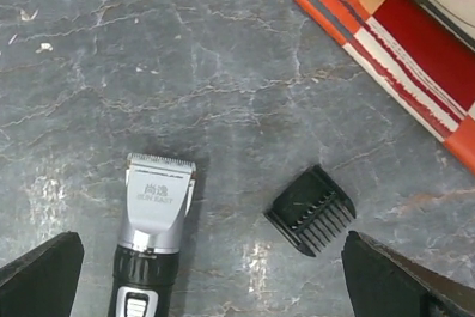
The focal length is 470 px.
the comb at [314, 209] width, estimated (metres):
0.048
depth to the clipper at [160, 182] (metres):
0.290
